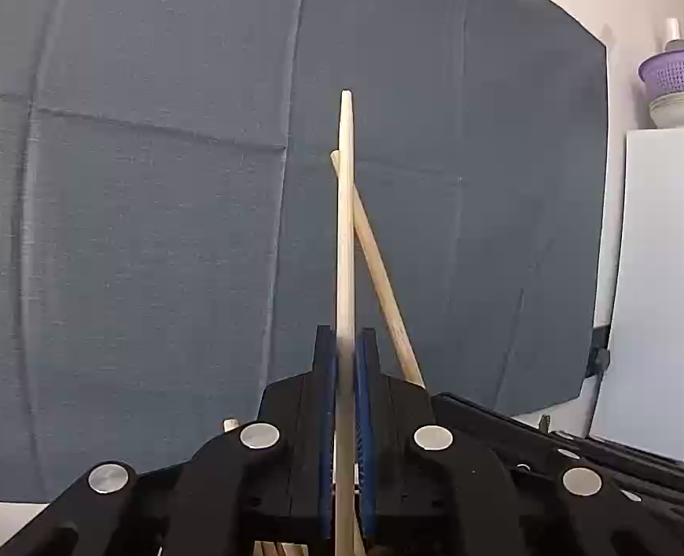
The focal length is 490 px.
Query: Find the distance between the surface at <255, 384> and the camera. [cm] Just the number.
Result: 40.7
Query: am i right that the surface at <286, 222> is further from camera than the surface at <131, 131>
Result: yes
Query: Camera-to-surface at <20, 354> range in cm? Just the number.
Result: 29.4
Query: The surface at <511, 289> — depth in cm? Just the number.
Result: 59.1
